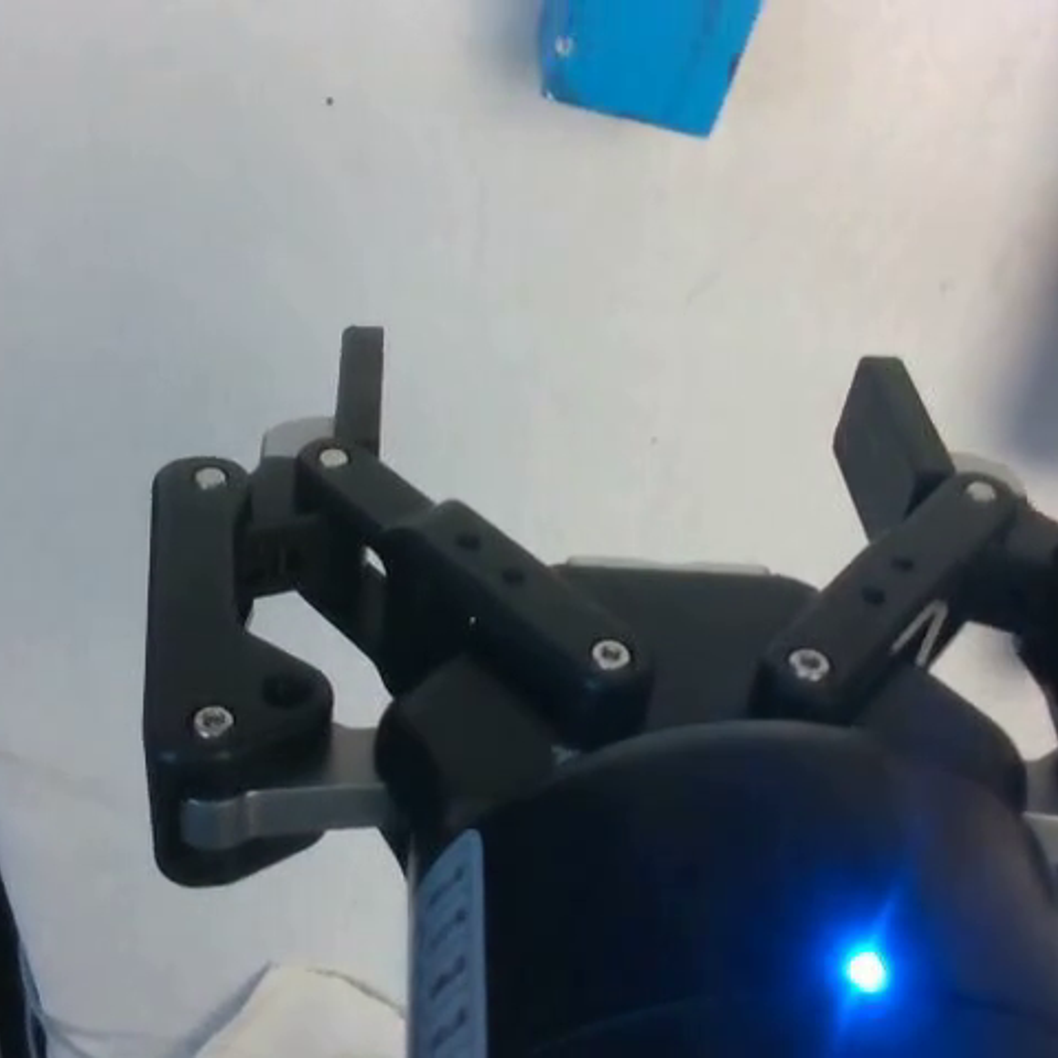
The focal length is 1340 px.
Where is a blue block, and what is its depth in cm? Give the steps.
Position in the image: (651, 58)
Edge pixels: (541, 68), (737, 68)
Size in pixels = 737 - 541 = 196 px
Real size ≈ 5.3 cm
Depth = focal length * real size / size in pixels = 1340 * 5.3 / 196 = 36.2 cm
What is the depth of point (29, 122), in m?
0.430
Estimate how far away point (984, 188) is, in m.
0.434
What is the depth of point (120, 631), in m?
0.581
